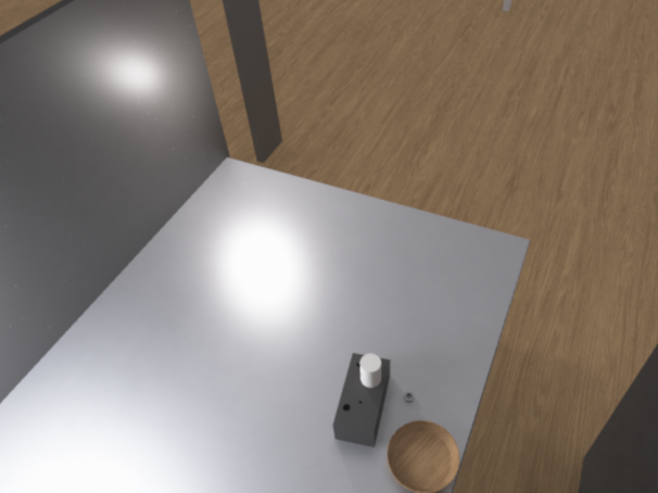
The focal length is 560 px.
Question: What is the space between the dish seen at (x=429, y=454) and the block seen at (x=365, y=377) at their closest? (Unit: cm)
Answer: 2

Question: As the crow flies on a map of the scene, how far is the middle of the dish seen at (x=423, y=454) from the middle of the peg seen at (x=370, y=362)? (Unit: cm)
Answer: 14

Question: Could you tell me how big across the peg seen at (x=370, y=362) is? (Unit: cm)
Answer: 3

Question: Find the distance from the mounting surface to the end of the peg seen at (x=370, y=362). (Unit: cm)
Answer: 5

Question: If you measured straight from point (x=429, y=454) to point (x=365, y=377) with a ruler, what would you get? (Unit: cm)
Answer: 16

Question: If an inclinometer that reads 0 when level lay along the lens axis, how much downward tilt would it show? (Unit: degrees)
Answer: 48

